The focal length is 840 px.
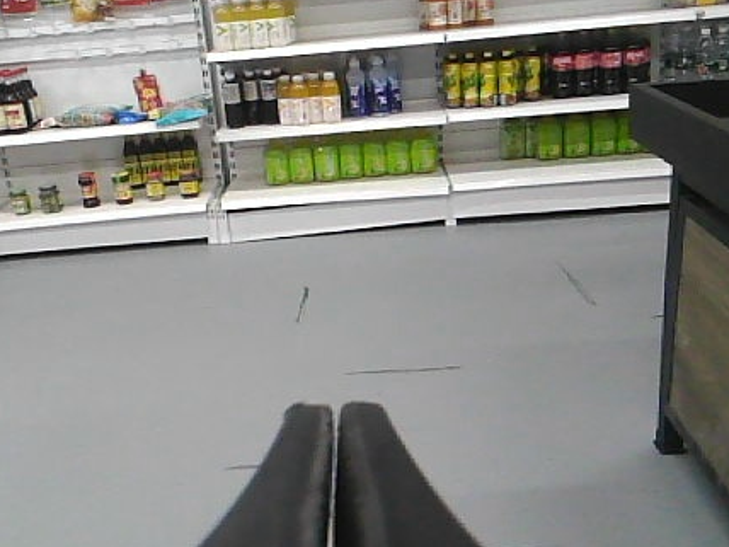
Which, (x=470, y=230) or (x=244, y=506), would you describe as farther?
(x=470, y=230)

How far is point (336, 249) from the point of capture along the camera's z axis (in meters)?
3.07

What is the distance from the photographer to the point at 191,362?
2.29 metres

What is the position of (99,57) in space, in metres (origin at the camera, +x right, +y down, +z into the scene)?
(-1.079, -0.880, 3.386)

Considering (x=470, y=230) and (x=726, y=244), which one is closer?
(x=726, y=244)

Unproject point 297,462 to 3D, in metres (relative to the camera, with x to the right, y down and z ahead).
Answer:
(-0.008, 0.022, 0.097)

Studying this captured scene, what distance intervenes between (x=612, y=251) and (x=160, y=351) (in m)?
1.52

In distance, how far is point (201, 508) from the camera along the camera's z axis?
1.67m

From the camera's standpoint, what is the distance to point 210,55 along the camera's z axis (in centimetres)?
308.7

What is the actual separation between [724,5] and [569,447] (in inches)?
79.43

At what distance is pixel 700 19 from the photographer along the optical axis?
3.12 metres

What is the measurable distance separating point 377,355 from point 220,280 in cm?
83.4

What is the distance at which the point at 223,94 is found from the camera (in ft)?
10.62

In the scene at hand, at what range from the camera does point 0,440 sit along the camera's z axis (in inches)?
77.47

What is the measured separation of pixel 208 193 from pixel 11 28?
3.342 feet

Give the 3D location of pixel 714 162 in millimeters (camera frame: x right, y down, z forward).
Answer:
(505, -161, 1244)

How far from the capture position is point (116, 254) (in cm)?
320.7

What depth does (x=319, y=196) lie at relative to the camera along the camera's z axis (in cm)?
323.0

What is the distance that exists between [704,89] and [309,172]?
1989mm

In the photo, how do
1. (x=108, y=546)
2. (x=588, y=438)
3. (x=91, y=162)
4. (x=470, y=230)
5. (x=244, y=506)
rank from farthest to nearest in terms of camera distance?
1. (x=91, y=162)
2. (x=470, y=230)
3. (x=588, y=438)
4. (x=108, y=546)
5. (x=244, y=506)

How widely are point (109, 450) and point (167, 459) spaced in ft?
0.50

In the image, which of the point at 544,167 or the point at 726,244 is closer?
the point at 726,244

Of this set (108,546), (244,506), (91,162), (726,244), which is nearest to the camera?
(244,506)
